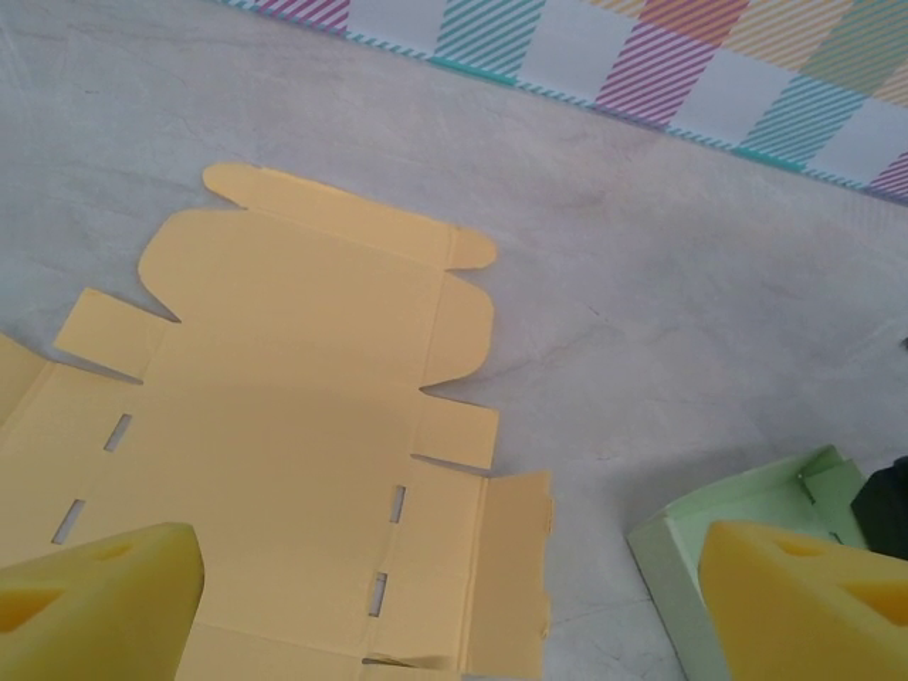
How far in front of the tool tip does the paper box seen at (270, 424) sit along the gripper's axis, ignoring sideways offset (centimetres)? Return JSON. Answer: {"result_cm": 17.9}
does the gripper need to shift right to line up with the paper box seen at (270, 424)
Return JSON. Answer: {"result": false}
